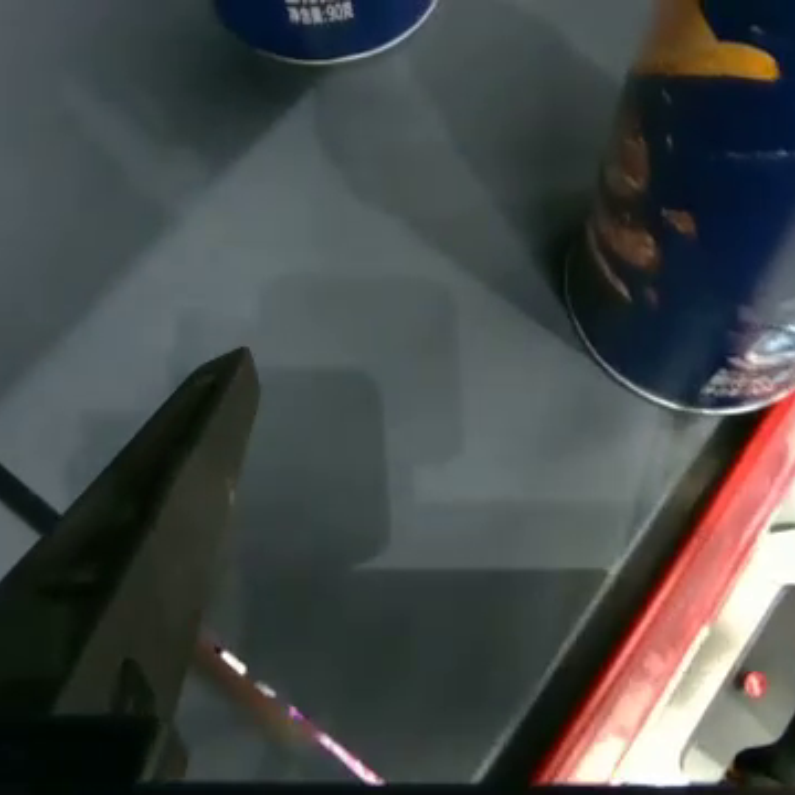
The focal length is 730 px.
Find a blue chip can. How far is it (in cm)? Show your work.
Position in the image: (319, 34)
Opposite edges: (232, 32), (411, 32)
Size in pixels = 411 − 232 = 179 px
True size ≈ 4.8 cm
Depth = focal length × true size ÷ size in pixels = 730 × 4.8 ÷ 179 = 19.6 cm
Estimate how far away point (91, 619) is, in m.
0.075
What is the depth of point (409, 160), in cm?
19.2
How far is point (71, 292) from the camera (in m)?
0.179
